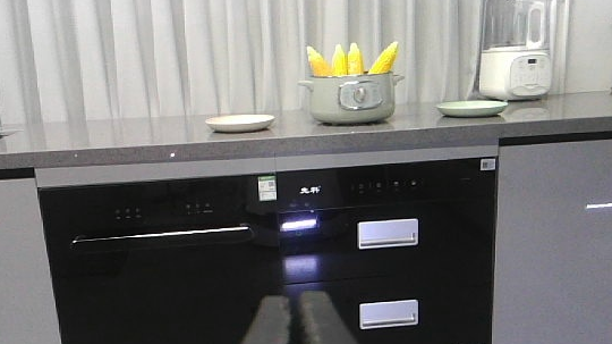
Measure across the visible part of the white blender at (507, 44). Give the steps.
Physical size ≈ 21.4 cm
Opposite edges: (482, 44), (547, 44)
Apparent size = 547 - 482 = 65 px
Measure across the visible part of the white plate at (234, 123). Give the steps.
Physical size ≈ 17.1 cm
Opposite edges: (207, 123), (270, 123)
Apparent size = 270 - 207 = 63 px
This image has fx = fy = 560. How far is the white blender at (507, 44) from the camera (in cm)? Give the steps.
Distance = focal length · physical size / apparent size = 560 · 21.4 / 65 = 184.4 cm
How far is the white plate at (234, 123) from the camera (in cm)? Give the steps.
Distance = focal length · physical size / apparent size = 560 · 17.1 / 63 = 152.0 cm
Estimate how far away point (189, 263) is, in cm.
145.1
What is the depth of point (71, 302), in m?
1.437
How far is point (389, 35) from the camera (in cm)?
198.0
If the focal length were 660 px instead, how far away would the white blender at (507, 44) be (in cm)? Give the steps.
Distance = focal length · physical size / apparent size = 660 · 21.4 / 65 = 217.3 cm
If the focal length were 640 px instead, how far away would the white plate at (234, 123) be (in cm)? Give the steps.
Distance = focal length · physical size / apparent size = 640 · 17.1 / 63 = 173.7 cm
